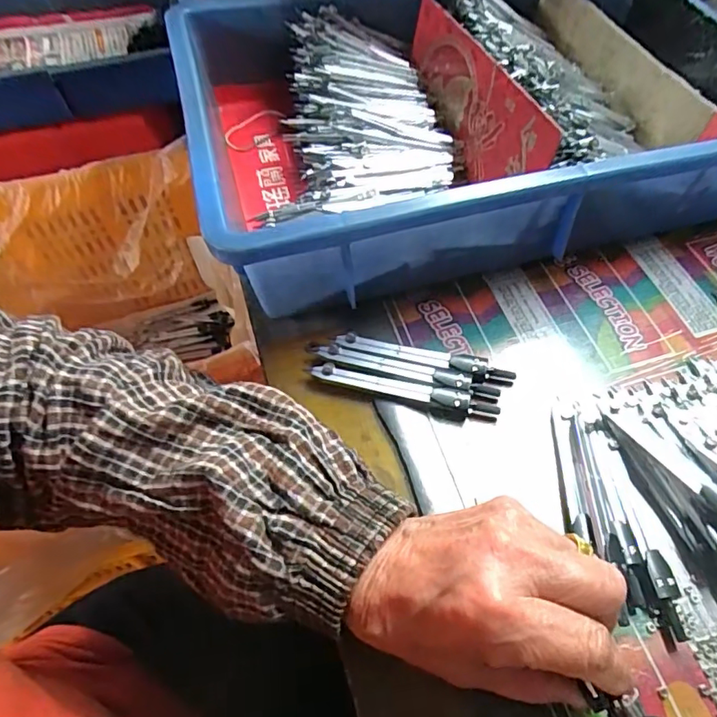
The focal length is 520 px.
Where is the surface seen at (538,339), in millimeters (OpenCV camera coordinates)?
(120, -11, 332)

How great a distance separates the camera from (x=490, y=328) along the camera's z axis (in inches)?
13.56

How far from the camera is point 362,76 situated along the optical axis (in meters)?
0.454

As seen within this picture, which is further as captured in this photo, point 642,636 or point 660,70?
point 660,70

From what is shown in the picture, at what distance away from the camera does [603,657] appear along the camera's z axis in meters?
0.165

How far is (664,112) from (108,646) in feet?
1.774

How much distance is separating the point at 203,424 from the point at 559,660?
0.599ft

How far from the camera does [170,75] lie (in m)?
0.815

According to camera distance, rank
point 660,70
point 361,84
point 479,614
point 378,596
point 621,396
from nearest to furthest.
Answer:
point 479,614, point 378,596, point 621,396, point 660,70, point 361,84

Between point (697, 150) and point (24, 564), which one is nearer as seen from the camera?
point (697, 150)

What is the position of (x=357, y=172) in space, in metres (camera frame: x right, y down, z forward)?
(0.003, -0.135, 0.406)

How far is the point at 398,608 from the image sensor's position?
0.191 m

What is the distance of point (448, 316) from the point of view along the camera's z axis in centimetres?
35.1

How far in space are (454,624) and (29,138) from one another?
90.9 cm

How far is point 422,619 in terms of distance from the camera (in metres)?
0.182

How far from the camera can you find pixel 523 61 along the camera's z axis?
37.8cm

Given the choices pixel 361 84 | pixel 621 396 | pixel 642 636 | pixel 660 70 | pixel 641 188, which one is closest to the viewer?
pixel 642 636

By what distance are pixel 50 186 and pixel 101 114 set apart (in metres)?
0.260

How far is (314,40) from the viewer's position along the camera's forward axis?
17.86 inches

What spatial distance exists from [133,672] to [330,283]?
11.21 inches

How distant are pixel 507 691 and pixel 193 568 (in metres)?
0.147

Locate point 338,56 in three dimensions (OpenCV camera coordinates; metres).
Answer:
(-0.010, -0.240, 0.450)
